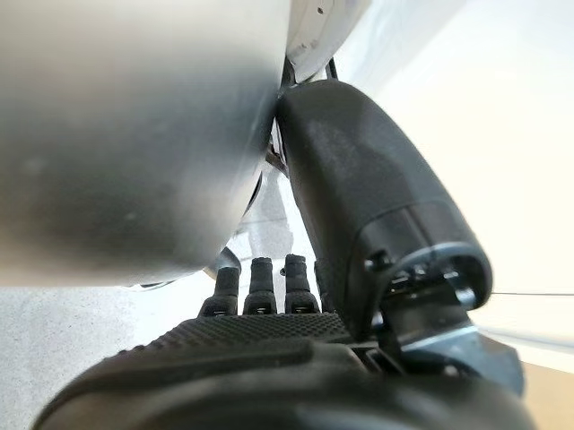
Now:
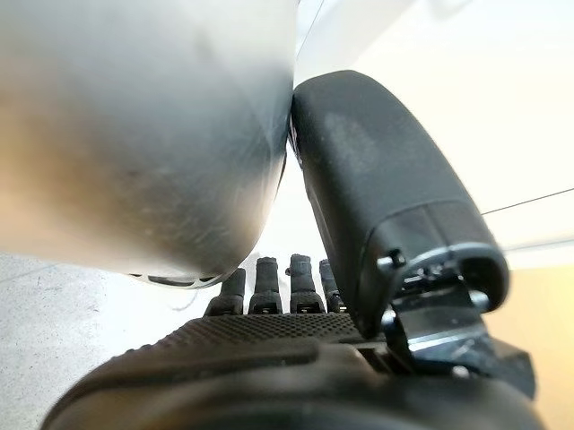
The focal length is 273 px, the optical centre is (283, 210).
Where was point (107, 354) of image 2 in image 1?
[133, 330]
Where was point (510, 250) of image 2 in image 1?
[557, 348]
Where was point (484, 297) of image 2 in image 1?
on the gripper
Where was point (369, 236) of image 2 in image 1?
on the gripper
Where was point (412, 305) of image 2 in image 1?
on the gripper
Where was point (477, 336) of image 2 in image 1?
on the gripper
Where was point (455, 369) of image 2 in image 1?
on the gripper
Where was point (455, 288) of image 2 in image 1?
on the gripper
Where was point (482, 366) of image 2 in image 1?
on the gripper
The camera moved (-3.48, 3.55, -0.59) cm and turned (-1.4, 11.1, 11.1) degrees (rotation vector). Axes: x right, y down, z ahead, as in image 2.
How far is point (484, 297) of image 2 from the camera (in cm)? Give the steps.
Match in image 1: it moves with the camera, so can't triangulate
Depth ~ 5.4 cm
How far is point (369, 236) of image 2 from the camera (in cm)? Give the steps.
Match in image 1: it moves with the camera, so can't triangulate
Depth ~ 5.0 cm
